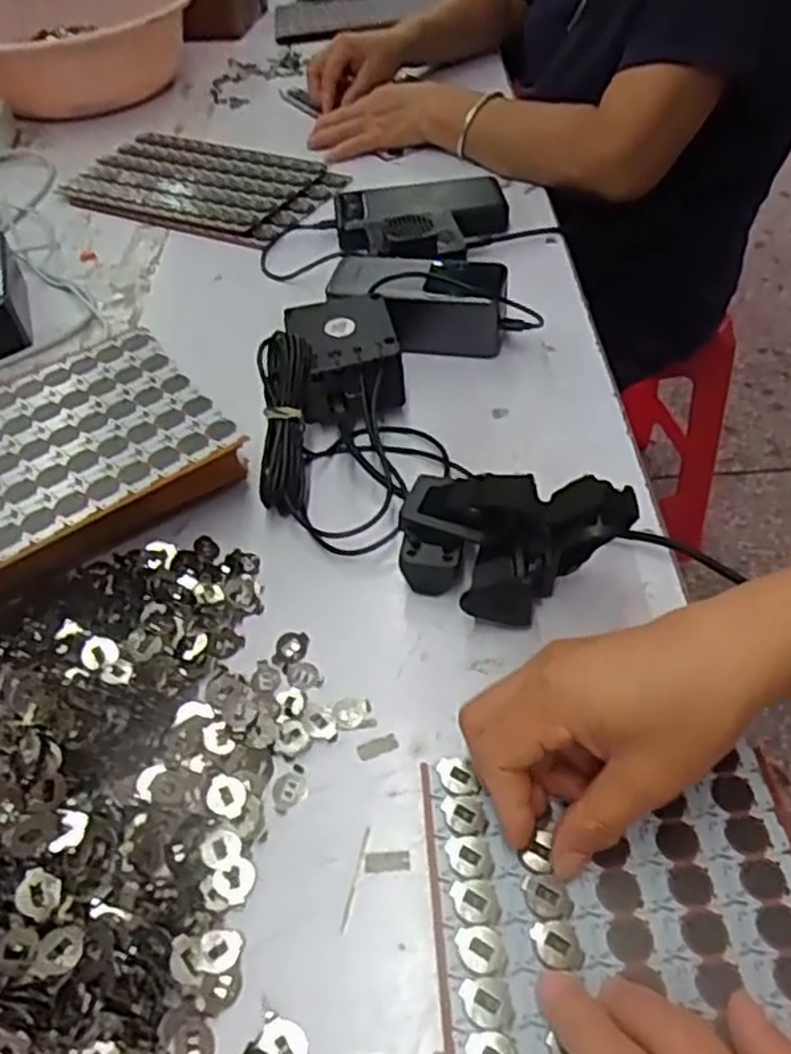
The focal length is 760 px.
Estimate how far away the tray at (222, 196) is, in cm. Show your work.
Opposite edges: (61, 192), (348, 178)
Actual size ≈ 30.7 cm
Size in the image = √((348 − 61)² + (192 − 178)²) = 287 px
Depth = focal length × actual size ÷ size in the image = 760 × 30.7 ÷ 287 = 81.3 cm
